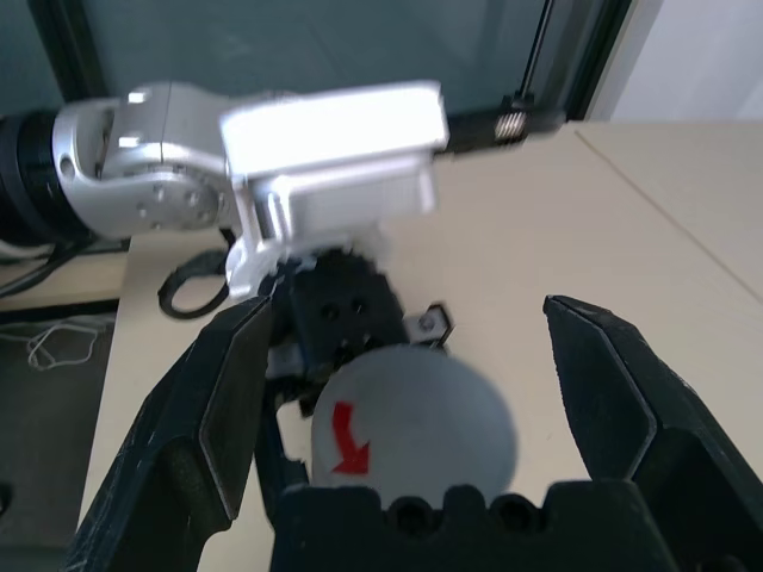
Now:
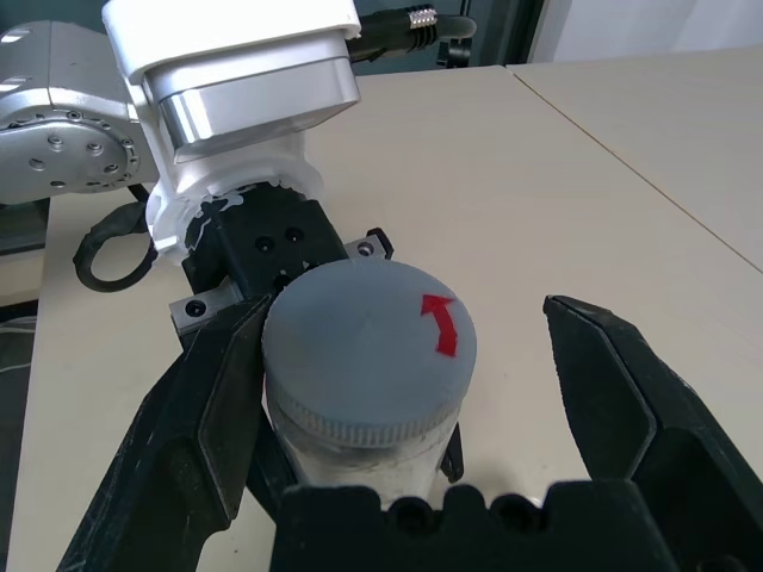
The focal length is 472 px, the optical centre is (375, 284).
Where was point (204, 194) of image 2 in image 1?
[281, 253]
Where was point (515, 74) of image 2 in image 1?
[577, 131]
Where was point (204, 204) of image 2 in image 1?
[279, 264]
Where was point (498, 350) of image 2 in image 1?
[538, 412]
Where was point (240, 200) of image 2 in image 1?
[312, 264]
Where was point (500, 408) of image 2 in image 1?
[534, 472]
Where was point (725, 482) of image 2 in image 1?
on the gripper
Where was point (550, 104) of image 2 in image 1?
[611, 163]
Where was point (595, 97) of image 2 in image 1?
[659, 159]
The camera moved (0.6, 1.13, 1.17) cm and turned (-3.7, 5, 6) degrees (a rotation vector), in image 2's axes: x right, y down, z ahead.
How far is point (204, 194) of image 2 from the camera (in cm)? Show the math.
Same point in image 1: (281, 253)
Lens distortion: small
Corrected for the turn = (281, 253) rotated by (3.7, -5, -6) degrees = (232, 234)
Parallax in y = 234 - 194 = 40 px
Pixels from centre = 234 - 284 = -50 px
Depth = (focal length · move down - pixels from centre · move ahead) / parallax = (472 · 1.13 - (-50) · 1.17) / 40 = (533.36 - (-58.5)) / 40 = 591.86 / 40 = 14.8 cm
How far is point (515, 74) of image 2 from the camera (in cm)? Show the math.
Same point in image 1: (577, 131)
Lens distortion: small
Corrected for the turn = (577, 131) rotated by (3.7, -5, -6) degrees = (516, 84)
Parallax in y = 84 - 74 = 10 px
Pixels from centre = 84 - 284 = -200 px
Depth = (focal length · move down - pixels from centre · move ahead) / parallax = (472 · 1.13 - (-200) · 1.17) / 10 = (533.36 - (-234)) / 10 = 767.36 / 10 = 76.7 cm
